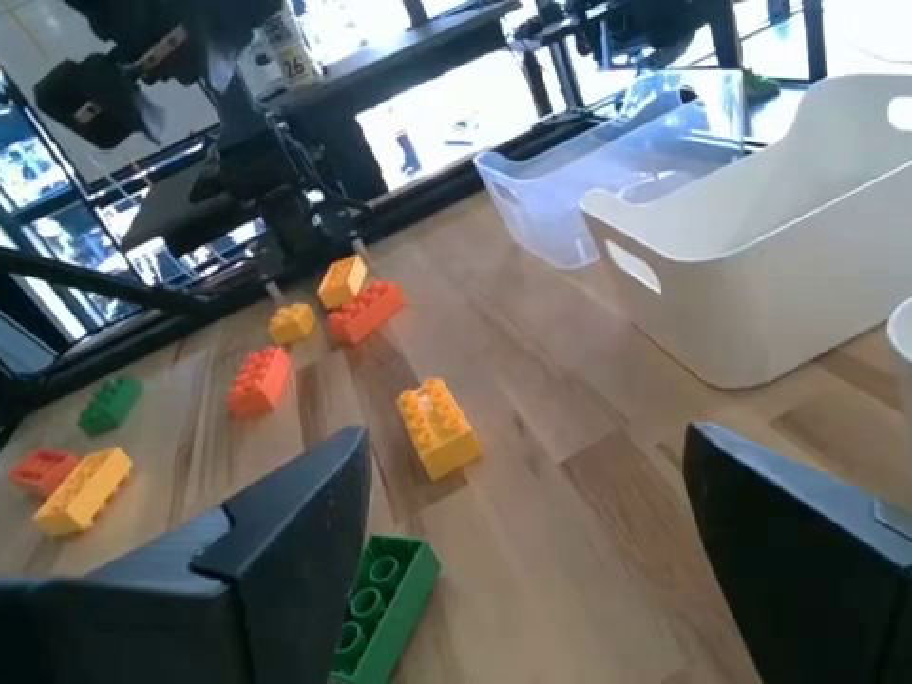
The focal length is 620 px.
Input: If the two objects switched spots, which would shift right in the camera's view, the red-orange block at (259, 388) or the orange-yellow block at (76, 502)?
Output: The orange-yellow block
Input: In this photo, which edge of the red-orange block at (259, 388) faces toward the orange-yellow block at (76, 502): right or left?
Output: Left
